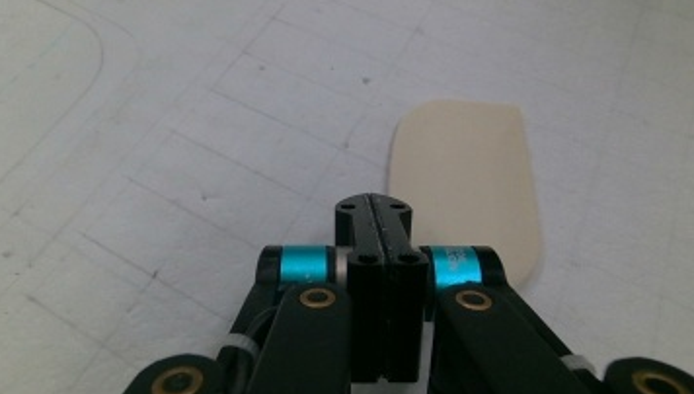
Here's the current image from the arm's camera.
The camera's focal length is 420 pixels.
What depth would a depth sensor at the camera report for the flat beige spatula at (x=468, y=186)? Tell me briefly.
Answer:
About 12.7 cm from the camera.
Which one is more in the foreground, the spot at pixel (x=509, y=24) or the spot at pixel (x=373, y=168)? Tell me briefly.
Answer:
the spot at pixel (x=373, y=168)
Quick sanity check: the spot at pixel (x=199, y=96) more than 20 cm out from the camera? True or false?
Answer:
False.
Estimate how far from the lens the spot at pixel (x=501, y=289) is. Answer in a sentence.
Answer:
It's about 8.1 cm away.
quick check: the spot at pixel (x=505, y=365) or the spot at pixel (x=515, y=61) closer to cam? Tell me briefly.
Answer:
Going with the spot at pixel (x=505, y=365).
